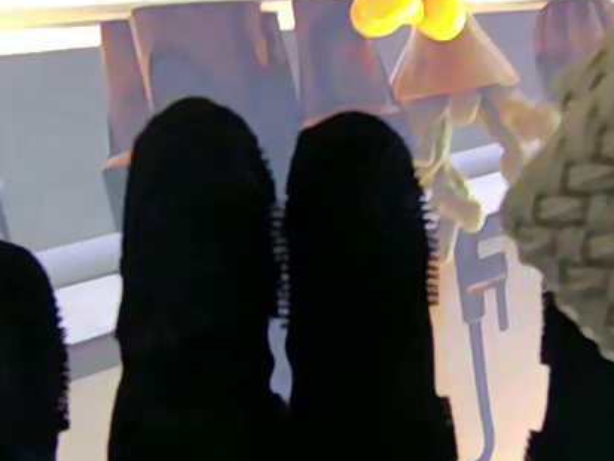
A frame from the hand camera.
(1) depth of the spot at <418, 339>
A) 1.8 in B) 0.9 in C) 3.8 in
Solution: C)
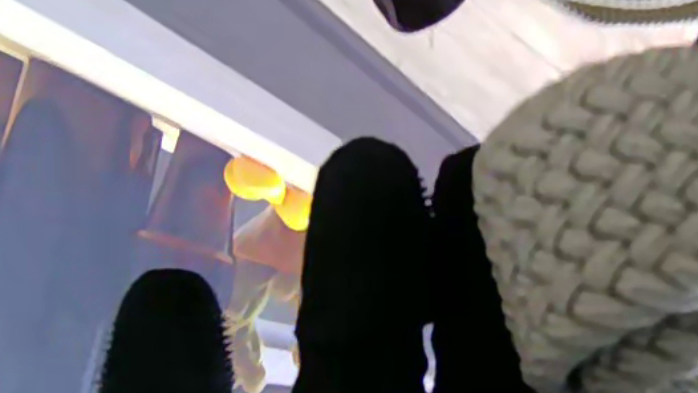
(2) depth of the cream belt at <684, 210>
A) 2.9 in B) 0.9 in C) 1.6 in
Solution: A)
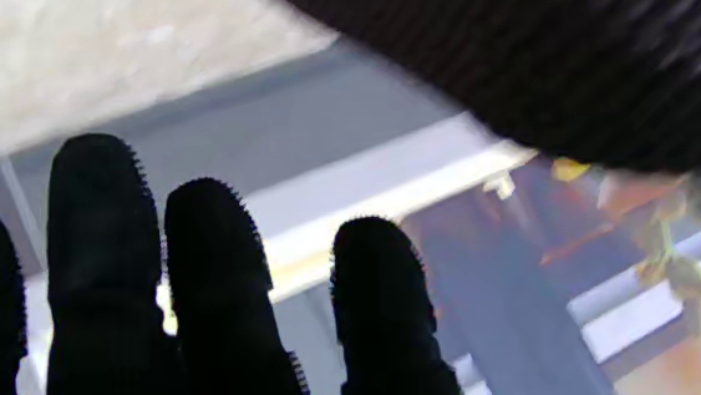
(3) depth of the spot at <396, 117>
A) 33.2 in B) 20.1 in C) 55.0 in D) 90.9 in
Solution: B)
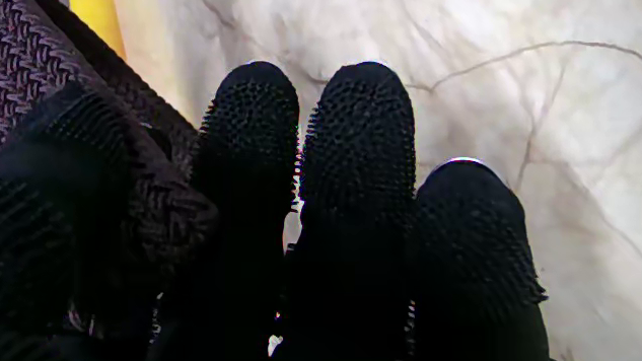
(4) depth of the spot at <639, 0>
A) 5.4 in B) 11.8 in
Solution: A)
